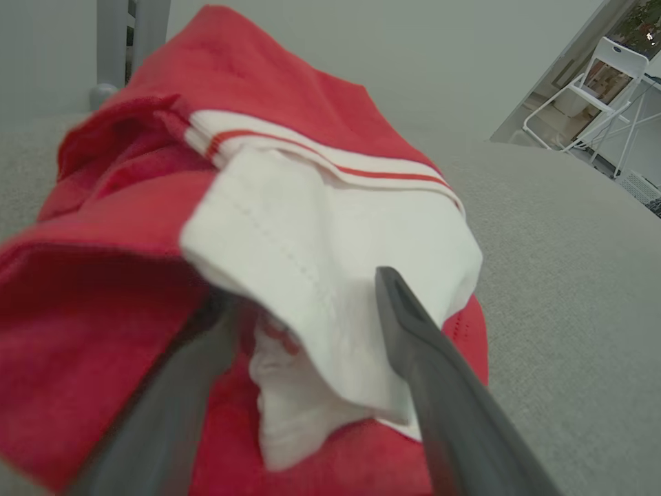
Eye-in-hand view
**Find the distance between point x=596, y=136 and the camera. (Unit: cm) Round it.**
Its depth is about 299 centimetres.

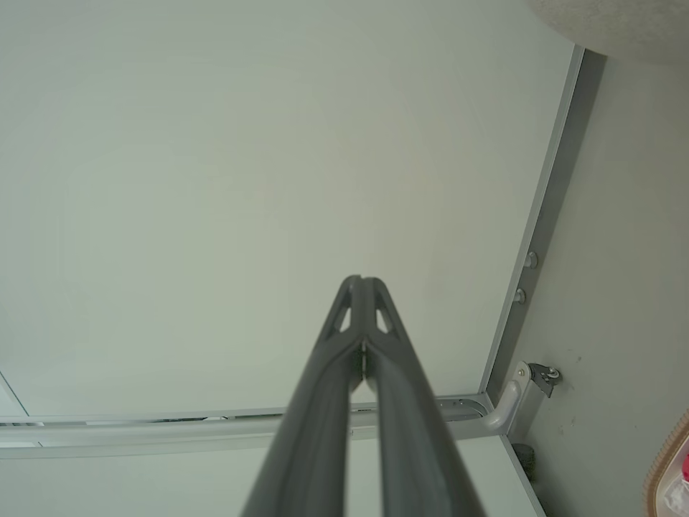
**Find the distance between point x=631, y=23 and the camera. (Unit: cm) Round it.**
Its depth is about 22 centimetres.

